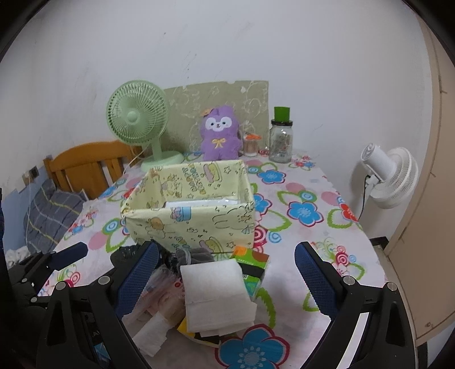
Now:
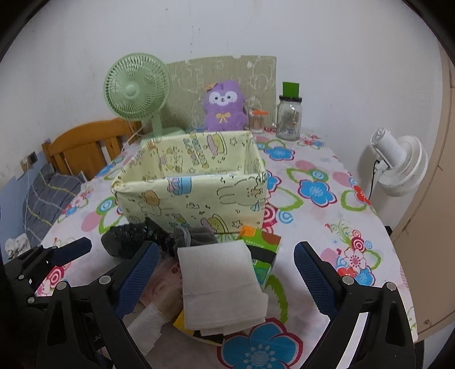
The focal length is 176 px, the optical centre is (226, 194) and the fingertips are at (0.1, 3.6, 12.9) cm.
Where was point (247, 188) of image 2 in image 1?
[238, 215]
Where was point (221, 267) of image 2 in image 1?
[217, 280]
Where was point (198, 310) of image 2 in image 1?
[197, 315]
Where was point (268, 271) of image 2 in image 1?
[258, 284]
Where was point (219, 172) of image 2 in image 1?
[215, 197]
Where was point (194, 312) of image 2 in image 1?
[195, 317]
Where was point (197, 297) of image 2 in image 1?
[197, 305]
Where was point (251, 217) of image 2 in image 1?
[242, 238]
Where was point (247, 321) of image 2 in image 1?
[238, 323]
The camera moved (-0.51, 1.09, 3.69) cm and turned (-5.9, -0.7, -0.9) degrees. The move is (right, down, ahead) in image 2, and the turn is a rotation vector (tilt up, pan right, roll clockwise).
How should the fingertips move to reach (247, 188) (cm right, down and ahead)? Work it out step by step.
In image 1: (238, 215)
Lens distortion: small
Corrected for the turn = (238, 215) rotated by (5.9, 0.7, 0.9) degrees = (240, 197)
Shift in y = 197 − 188 = 9 px, too small to triangulate
Depth ≈ 19.0 cm
Right of the camera = (x − centre x) × depth ÷ focal length = (247 − 226) × 19.0 ÷ 176 = 2.3 cm
Down from the camera = (y − centre y) × depth ÷ focal length = (188 − 194) × 19.0 ÷ 176 = -0.6 cm
Offset = (right, down, depth) − fingertips = (2.3, -0.6, 19.0) − (0.1, 3.6, 12.9) = (2.2, -4.2, 6.1) cm
Between the fingers? no
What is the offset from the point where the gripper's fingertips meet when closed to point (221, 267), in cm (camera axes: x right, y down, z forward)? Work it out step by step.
In image 1: (217, 280)
Lens distortion: small
Corrected for the turn = (217, 280) rotated by (5.9, 0.7, 0.9) degrees = (218, 258)
Shift in y = 258 − 267 = -9 px, too small to triangulate
Depth ≈ 15.2 cm
Right of the camera ≈ -0.4 cm
Down from the camera ≈ 6.7 cm
Offset = (right, down, depth) − fingertips = (-0.4, 6.7, 15.2) − (0.1, 3.6, 12.9) = (-0.5, 3.1, 2.3) cm
Between the fingers? no
